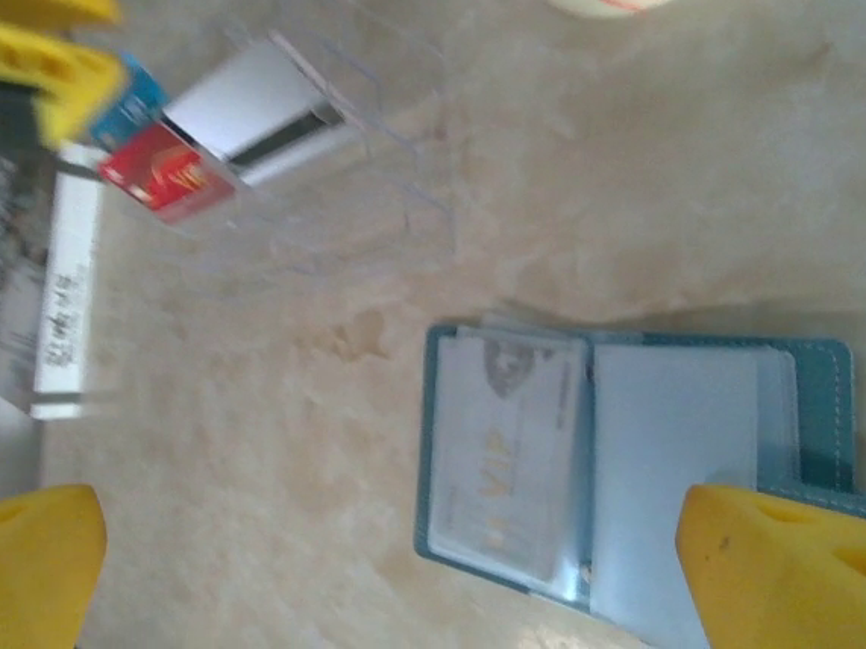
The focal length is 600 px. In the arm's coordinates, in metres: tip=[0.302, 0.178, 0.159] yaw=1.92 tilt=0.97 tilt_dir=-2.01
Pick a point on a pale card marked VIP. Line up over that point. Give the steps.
Pale card marked VIP: at (507, 452)
Where the gripper would land: (695, 454)
Error right in the image ≈ -0.072 m
Error up in the image ≈ -0.004 m
Image right, in the arm's axes = (cos(yaw), sin(yaw)) = (cos(1.92), sin(1.92)) = (-0.342, 0.940)
Image up, in the arm's axes = (-sin(yaw), cos(yaw)) = (-0.940, -0.342)
Move = error right × image right + error up × image up = -0.072 × (-0.342, 0.940) + (-0.004) × (-0.940, -0.342) = (0.028, -0.066) m
New position = tip + move = (0.302, 0.178) + (0.028, -0.066) = (0.330, 0.112) m
Distance to move = √(0.028² + (-0.066)²) = 0.072 m
Already lined up (within 0.02 m)? 0.072 ≥ 0.02, so no
